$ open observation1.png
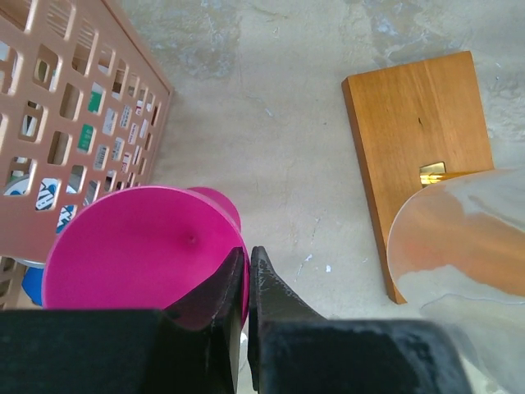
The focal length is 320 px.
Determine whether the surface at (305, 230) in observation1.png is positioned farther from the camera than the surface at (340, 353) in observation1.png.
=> yep
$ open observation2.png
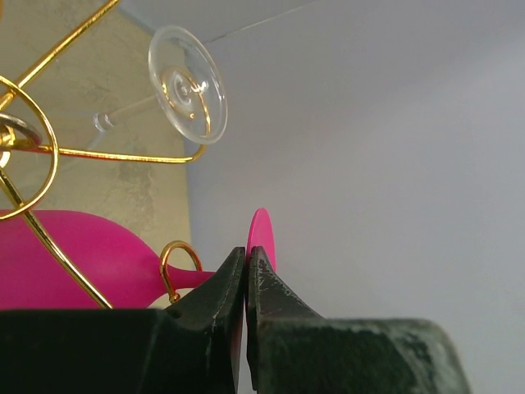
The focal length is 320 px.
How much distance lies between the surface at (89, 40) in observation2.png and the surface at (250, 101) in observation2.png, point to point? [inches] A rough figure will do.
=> The distance of the surface at (89, 40) in observation2.png from the surface at (250, 101) in observation2.png is about 13 in.
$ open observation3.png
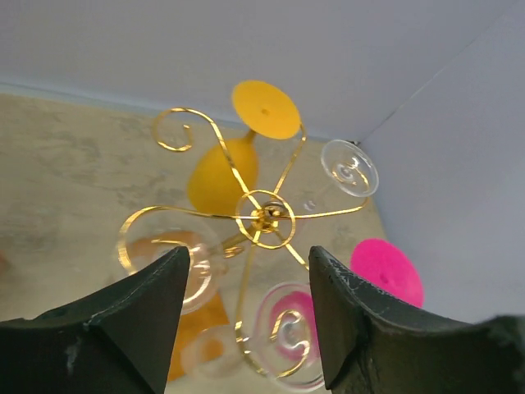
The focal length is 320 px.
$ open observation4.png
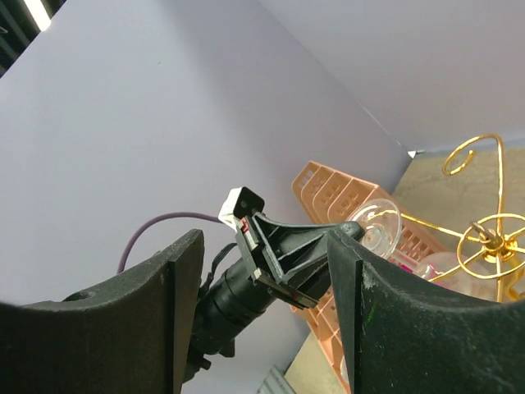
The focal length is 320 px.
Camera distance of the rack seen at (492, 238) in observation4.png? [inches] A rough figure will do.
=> Measured from the camera, the rack seen at (492, 238) in observation4.png is 9 in away.
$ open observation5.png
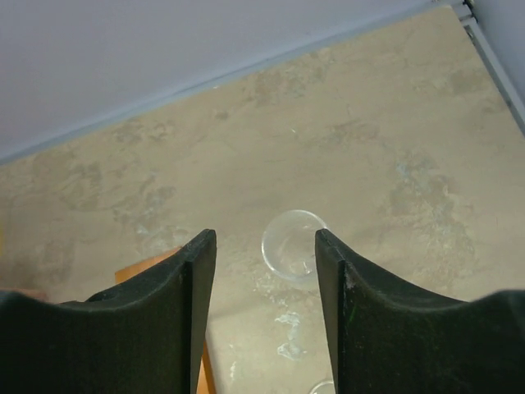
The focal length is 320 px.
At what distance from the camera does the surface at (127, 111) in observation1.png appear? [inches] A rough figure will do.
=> The estimated depth of the surface at (127, 111) in observation1.png from the camera is 8 in.
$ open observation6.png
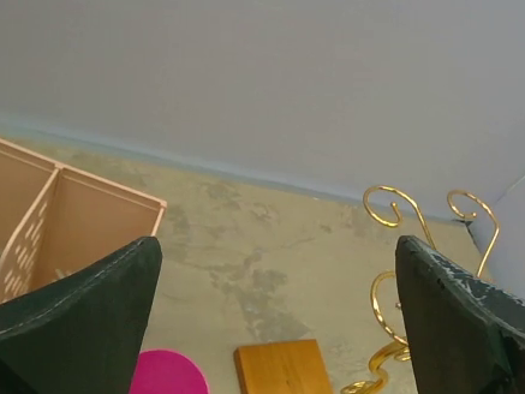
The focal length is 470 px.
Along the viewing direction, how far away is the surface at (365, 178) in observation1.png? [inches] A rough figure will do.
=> Along the camera's viewing axis, the surface at (365, 178) in observation1.png is 12 in out.
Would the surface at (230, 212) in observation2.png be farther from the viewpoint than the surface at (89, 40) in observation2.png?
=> yep
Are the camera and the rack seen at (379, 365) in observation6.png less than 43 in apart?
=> yep
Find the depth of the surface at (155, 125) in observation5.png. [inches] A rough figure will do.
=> The picture puts the surface at (155, 125) in observation5.png at a depth of 24 in.
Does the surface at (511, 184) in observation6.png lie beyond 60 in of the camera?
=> nope
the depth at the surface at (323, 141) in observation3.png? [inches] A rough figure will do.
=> The surface at (323, 141) in observation3.png appears at a camera distance of 35 in.
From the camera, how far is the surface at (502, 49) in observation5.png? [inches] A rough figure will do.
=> The camera sees the surface at (502, 49) in observation5.png at a depth of 18 in.
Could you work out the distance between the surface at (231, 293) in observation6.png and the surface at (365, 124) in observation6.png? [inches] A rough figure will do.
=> Measured point to point, the surface at (231, 293) in observation6.png and the surface at (365, 124) in observation6.png are 15 in apart.
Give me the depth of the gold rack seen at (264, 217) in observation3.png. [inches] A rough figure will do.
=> The gold rack seen at (264, 217) in observation3.png has a depth from the camera of 11 in.
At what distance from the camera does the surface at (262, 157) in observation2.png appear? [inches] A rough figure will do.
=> From the look of it, the surface at (262, 157) in observation2.png is 28 in from the camera.
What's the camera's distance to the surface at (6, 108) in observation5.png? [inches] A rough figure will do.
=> From the lens, the surface at (6, 108) in observation5.png is about 24 in away.
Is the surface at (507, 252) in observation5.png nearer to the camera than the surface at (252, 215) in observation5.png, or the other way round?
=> For the surface at (252, 215) in observation5.png versus the surface at (507, 252) in observation5.png, closer to the camera is the surface at (507, 252) in observation5.png.
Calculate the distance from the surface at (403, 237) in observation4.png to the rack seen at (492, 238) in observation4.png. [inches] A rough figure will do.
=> The Euclidean distance from the surface at (403, 237) in observation4.png to the rack seen at (492, 238) in observation4.png measures 12 in.
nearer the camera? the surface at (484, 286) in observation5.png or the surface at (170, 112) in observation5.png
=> For the surface at (484, 286) in observation5.png versus the surface at (170, 112) in observation5.png, closer to the camera is the surface at (484, 286) in observation5.png.
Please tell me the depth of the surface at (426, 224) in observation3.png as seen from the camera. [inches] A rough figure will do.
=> Measured from the camera, the surface at (426, 224) in observation3.png is 30 in away.
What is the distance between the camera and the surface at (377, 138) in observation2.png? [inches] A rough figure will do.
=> The camera depth at the surface at (377, 138) in observation2.png is 24 in.
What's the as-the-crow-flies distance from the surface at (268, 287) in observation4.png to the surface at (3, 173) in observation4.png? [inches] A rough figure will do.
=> The straight-line distance between the surface at (268, 287) in observation4.png and the surface at (3, 173) in observation4.png is 27 in.
